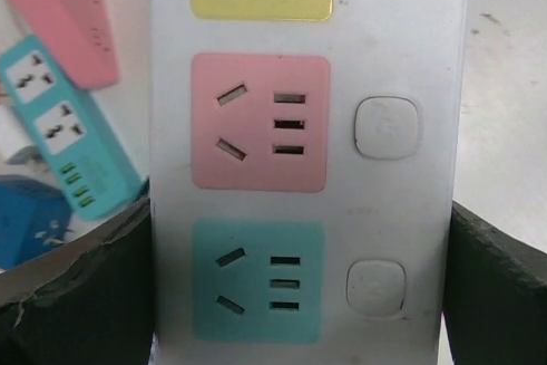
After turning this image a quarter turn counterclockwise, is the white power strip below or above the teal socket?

above

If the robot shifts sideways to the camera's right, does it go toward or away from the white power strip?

toward

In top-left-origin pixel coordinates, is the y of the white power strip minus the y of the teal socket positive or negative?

negative

